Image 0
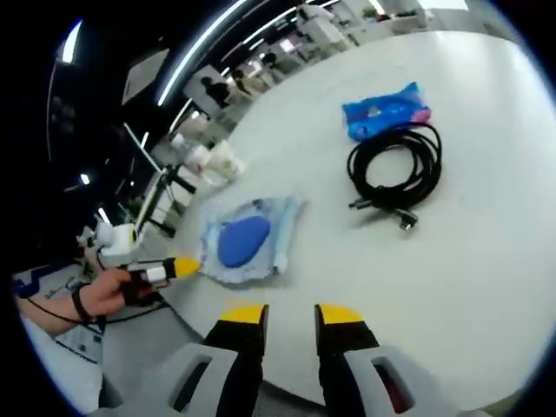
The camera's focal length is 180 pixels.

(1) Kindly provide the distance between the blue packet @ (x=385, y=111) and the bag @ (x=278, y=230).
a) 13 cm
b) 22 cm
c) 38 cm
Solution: b
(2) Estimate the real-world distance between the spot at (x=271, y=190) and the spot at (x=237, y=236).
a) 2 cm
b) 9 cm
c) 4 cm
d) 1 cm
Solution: b
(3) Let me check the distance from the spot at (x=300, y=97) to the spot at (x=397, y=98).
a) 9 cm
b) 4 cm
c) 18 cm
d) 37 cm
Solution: d
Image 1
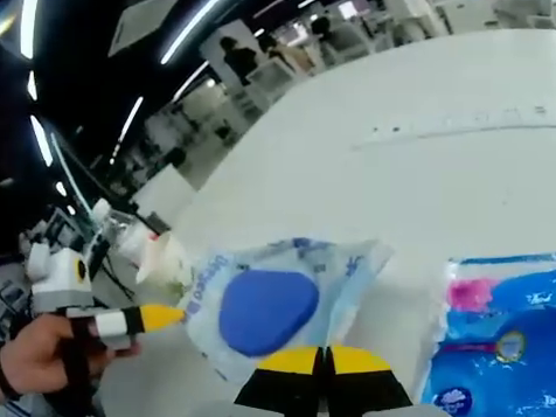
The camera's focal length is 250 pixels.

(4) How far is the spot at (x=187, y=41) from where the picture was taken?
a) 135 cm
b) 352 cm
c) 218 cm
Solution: b
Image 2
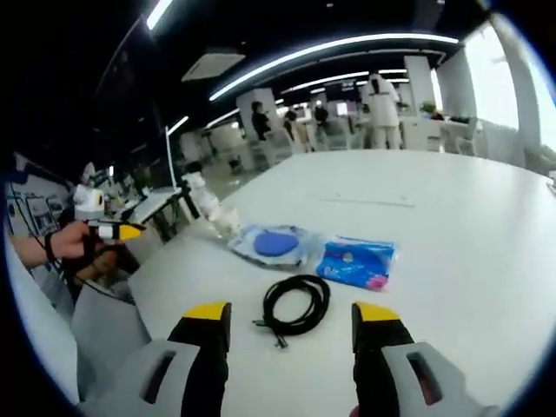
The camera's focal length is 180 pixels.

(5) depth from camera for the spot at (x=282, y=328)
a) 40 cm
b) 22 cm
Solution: b
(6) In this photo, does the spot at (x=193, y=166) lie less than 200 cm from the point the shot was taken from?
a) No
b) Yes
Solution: a
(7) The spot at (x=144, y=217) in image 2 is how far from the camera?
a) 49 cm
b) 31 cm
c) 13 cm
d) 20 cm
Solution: a
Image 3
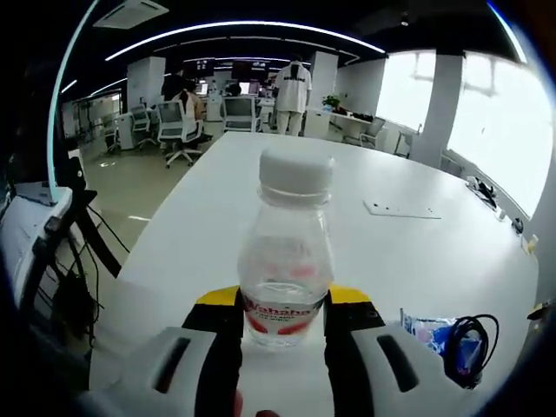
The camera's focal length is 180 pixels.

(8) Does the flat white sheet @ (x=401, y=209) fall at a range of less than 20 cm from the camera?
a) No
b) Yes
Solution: a
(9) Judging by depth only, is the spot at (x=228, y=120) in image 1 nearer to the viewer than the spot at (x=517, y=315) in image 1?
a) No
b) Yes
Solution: a
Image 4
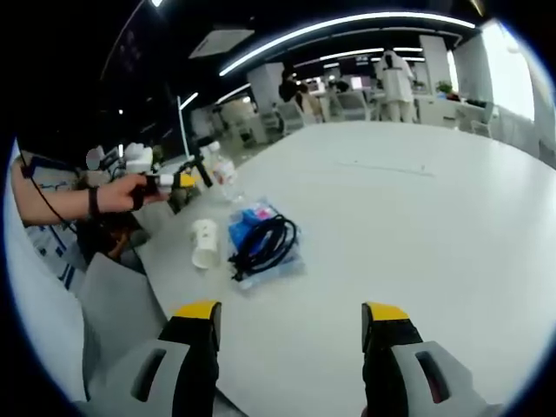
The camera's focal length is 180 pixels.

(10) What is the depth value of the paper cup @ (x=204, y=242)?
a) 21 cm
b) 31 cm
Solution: b
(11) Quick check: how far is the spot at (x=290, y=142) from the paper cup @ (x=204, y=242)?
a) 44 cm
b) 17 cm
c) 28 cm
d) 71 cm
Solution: d
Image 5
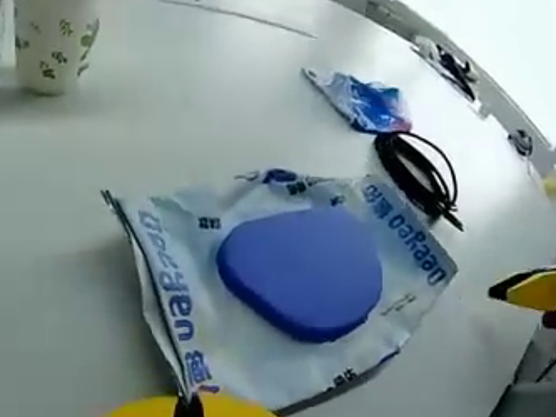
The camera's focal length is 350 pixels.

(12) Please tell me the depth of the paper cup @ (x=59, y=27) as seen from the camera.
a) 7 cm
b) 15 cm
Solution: b
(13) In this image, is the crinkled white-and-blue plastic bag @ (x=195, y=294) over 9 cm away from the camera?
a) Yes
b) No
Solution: a
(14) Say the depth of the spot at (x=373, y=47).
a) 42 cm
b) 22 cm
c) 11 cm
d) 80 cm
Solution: d
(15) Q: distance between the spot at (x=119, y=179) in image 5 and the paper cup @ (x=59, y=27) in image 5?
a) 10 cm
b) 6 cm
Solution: a
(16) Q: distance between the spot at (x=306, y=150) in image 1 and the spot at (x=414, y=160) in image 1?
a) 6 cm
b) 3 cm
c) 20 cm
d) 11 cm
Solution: c
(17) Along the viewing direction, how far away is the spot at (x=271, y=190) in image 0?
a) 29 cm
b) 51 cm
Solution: a
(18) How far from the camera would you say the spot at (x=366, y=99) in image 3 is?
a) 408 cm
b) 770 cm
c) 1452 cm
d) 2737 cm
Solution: a
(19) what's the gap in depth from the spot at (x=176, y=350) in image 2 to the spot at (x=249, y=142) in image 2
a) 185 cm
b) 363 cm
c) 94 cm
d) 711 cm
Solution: b
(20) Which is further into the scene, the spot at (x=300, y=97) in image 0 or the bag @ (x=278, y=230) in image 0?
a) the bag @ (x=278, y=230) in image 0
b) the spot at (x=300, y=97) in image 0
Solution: b
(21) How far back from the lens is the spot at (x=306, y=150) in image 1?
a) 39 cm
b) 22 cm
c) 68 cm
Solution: a
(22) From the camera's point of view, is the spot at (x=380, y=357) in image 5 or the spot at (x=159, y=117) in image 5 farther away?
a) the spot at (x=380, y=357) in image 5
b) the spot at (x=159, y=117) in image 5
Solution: b
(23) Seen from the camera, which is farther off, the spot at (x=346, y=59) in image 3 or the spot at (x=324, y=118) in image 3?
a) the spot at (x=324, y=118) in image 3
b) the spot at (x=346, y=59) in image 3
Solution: b
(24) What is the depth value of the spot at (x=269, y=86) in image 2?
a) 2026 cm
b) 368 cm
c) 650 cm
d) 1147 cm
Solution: b
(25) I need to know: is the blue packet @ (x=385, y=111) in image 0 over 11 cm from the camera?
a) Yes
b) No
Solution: a
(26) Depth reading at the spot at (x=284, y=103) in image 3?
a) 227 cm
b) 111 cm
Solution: a
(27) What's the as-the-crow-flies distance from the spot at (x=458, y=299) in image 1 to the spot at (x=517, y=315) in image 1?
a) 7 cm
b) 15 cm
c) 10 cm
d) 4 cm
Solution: d
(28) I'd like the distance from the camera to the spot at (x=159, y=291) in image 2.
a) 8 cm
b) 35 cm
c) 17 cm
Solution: b
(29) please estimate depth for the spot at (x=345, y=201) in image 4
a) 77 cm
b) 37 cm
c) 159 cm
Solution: b
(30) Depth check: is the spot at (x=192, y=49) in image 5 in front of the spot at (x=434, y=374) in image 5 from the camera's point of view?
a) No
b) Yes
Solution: a
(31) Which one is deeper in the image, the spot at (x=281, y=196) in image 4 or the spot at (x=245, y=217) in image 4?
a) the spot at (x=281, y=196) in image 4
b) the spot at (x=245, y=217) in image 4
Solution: a
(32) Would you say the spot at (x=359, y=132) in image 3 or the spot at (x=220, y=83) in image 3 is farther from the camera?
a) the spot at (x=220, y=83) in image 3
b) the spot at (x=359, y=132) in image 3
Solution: b
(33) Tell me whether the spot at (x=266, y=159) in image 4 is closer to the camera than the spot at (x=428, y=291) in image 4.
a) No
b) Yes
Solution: a
